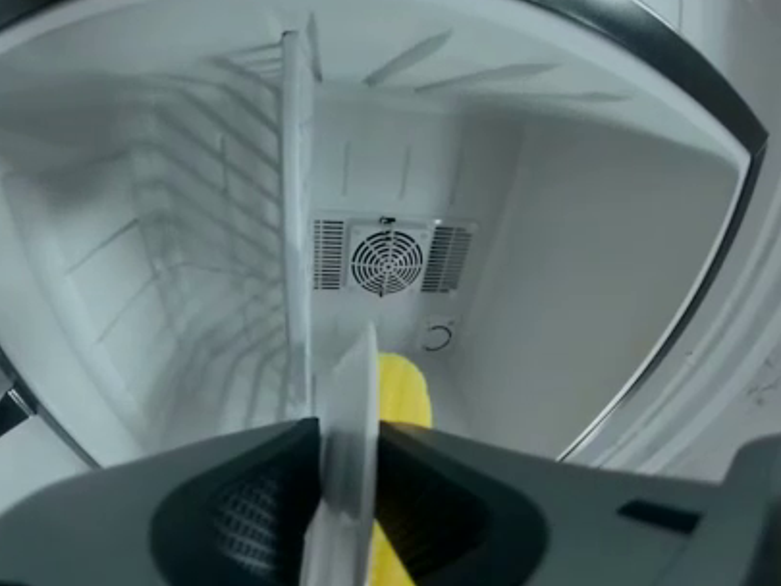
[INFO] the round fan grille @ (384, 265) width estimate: 82 mm
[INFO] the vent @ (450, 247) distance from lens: 333 mm
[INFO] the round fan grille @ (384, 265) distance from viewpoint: 328 mm
